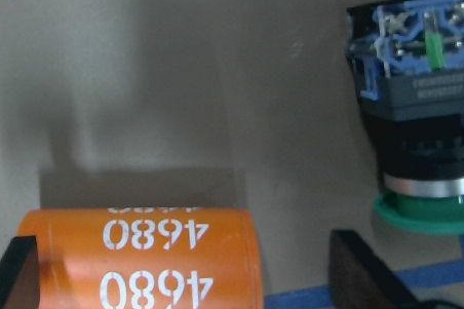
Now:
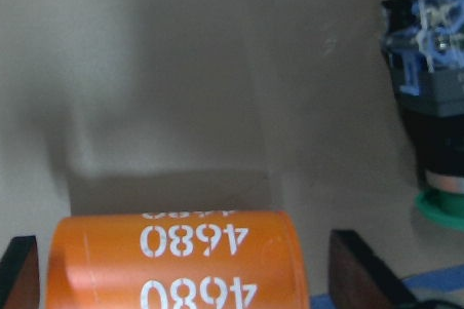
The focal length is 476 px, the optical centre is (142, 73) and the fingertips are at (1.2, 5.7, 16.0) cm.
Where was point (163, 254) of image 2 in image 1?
[124, 246]
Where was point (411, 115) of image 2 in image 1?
[371, 119]
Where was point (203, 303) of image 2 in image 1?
[161, 295]
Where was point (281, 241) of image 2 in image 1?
[239, 237]
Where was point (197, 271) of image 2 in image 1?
[157, 264]
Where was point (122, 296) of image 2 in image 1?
[83, 286]
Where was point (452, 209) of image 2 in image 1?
[408, 212]
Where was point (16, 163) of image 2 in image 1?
out of view
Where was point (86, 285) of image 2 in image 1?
[48, 276]
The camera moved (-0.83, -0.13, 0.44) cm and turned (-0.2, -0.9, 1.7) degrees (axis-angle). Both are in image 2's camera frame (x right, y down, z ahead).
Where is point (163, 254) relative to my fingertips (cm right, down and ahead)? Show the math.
In image 1: (124, 246)
Lens distortion: small
Corrected for the turn = (124, 246) rotated by (0.2, 0.9, -1.7) degrees = (137, 244)
Disparity in x = 137 - 163 = -26 px
Pixels from centre = 137 - 142 = -5 px
Depth = (focal length · move right - pixels from centre · move ahead) / disparity = (476 · (-0.83) - (-5) · 0.44) / (-26) = (-395.08 - (-2.2)) / (-26) = -392.88 / (-26) = 15.1 cm
Right of the camera = (x - centre x) · depth / focal length = (163 - 142) · 15.1 / 476 = 0.7 cm
Down from the camera = (y - centre y) · depth / focal length = (254 - 73) · 15.1 / 476 = 5.7 cm
Offset = (right, down, depth) - fingertips = (0.7, 5.7, 15.1) - (1.2, 5.7, 16.0) = (-0.5, 0.0, -0.9) cm
Between the fingers? yes
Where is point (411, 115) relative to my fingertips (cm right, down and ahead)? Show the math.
In image 1: (371, 119)
Lens distortion: small
Corrected for the turn = (371, 119) rotated by (0.2, 0.9, -1.7) degrees = (381, 111)
Disparity in x = 381 - 411 = -30 px
Pixels from centre = 381 - 142 = 239 px
Depth = (focal length · move right - pixels from centre · move ahead) / disparity = (476 · (-0.83) - 239 · 0.44) / (-30) = (-395.08 - 105.16) / (-30) = -500.24 / (-30) = 16.7 cm
Right of the camera = (x - centre x) · depth / focal length = (411 - 142) · 16.7 / 476 = 9.4 cm
Down from the camera = (y - centre y) · depth / focal length = (115 - 73) · 16.7 / 476 = 1.5 cm
Offset = (right, down, depth) - fingertips = (9.4, 1.5, 16.7) - (1.2, 5.7, 16.0) = (8.2, -4.2, 0.7) cm
Between the fingers? no
